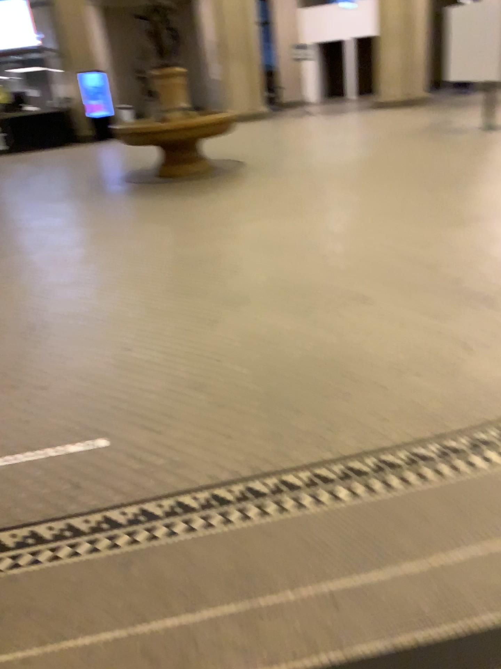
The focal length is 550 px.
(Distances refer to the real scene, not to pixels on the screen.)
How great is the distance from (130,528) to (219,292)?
210cm

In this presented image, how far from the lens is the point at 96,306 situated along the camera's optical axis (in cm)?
375

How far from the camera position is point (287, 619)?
147 cm

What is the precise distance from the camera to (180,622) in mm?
1490

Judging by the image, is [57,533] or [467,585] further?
[57,533]

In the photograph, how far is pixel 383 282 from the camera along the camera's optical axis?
359cm

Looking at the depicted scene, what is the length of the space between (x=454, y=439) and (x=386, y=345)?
32.6 inches

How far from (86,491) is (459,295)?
2.40 m

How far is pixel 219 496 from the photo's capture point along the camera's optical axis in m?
1.91

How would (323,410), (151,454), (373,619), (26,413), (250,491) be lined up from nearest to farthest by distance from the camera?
(373,619)
(250,491)
(151,454)
(323,410)
(26,413)

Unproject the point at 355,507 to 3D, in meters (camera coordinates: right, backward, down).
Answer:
(0.35, -1.80, 0.59)

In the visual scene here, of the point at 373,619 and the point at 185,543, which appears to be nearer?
the point at 373,619

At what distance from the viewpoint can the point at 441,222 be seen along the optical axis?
187 inches

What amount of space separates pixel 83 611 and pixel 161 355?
1555mm

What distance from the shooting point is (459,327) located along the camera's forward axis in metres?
2.93

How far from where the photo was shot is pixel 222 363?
2.81 m

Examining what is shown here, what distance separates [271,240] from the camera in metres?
4.71

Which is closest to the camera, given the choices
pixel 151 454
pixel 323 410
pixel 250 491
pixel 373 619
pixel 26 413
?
pixel 373 619

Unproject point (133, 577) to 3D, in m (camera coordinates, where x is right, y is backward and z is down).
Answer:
(-0.35, -1.64, 0.75)

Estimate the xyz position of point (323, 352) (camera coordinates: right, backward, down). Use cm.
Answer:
(38, -280, 13)

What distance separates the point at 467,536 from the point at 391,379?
93 centimetres

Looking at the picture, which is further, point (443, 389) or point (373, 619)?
point (443, 389)

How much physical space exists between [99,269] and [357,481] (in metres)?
3.19
